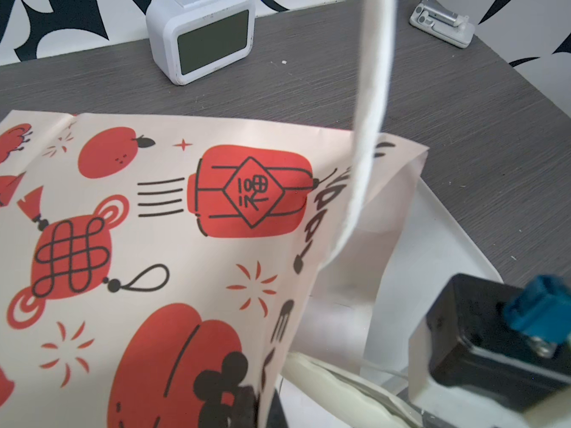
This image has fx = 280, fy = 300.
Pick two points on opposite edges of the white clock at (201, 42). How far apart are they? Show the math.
Actual size ≈ 13.8 cm
Edge pixels: (150, 42), (252, 42)
Apparent size = 252 - 150 = 102 px
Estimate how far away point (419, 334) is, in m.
0.114
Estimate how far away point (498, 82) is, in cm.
47.2
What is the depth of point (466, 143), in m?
0.401
